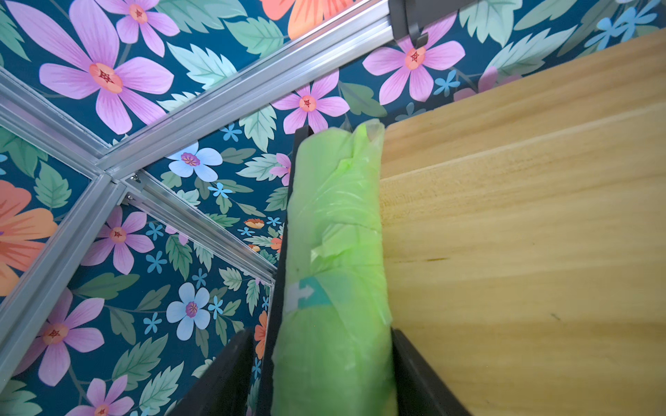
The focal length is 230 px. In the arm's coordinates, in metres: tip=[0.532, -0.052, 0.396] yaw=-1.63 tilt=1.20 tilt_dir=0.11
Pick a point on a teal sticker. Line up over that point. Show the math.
Teal sticker: pixel (306, 293)
Going straight down, the gripper lands at: (322, 341)
Error right in the picture ≈ 0.003 m
Error up in the picture ≈ 0.010 m
Picture right, in the arm's axes = (cos(yaw), sin(yaw)) = (cos(-1.63), sin(-1.63)) = (-0.059, -0.998)
Picture up, in the arm's axes = (-sin(yaw), cos(yaw)) = (0.998, -0.059)
Move = error right · picture right + error up · picture up = 0.003 · (-0.059, -0.998) + 0.010 · (0.998, -0.059) = (0.010, -0.004) m
New position = tip + move = (0.532, -0.052) + (0.010, -0.004) = (0.542, -0.056) m
Distance to move = √(0.010² + (-0.004)²) = 0.011 m
Lined up before the move (within 0.02 m)? 0.011 < 0.02, so yes
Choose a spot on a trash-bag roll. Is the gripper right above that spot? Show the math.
Trash-bag roll: pixel (335, 252)
Going straight down, the gripper lands at: (322, 341)
Error right in the picture ≈ 0.015 m
Error up in the picture ≈ 0.024 m
Picture right, in the arm's axes = (cos(yaw), sin(yaw)) = (cos(-1.63), sin(-1.63)) = (-0.059, -0.998)
Picture up, in the arm's axes = (-sin(yaw), cos(yaw)) = (0.998, -0.059)
Move = error right · picture right + error up · picture up = 0.015 · (-0.059, -0.998) + 0.024 · (0.998, -0.059) = (0.023, -0.016) m
New position = tip + move = (0.532, -0.052) + (0.023, -0.016) = (0.555, -0.068) m
Distance to move = √(0.023² + (-0.016)²) = 0.028 m
Lined up (within 0.02 m)? 0.028 ≥ 0.02, so no
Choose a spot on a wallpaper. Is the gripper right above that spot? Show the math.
Wallpaper: pixel (173, 259)
Going straight down, the gripper lands at: (322, 341)
Error right in the picture ≈ -0.341 m
Error up in the picture ≈ 0.176 m
Picture right, in the arm's axes = (cos(yaw), sin(yaw)) = (cos(-1.63), sin(-1.63)) = (-0.059, -0.998)
Picture up, in the arm's axes = (-sin(yaw), cos(yaw)) = (0.998, -0.059)
Move = error right · picture right + error up · picture up = -0.341 · (-0.059, -0.998) + 0.176 · (0.998, -0.059) = (0.196, 0.330) m
New position = tip + move = (0.532, -0.052) + (0.196, 0.330) = (0.728, 0.278) m
Distance to move = √(0.196² + 0.330²) = 0.384 m
Lined up (within 0.02 m)? 0.384 ≥ 0.02, so no
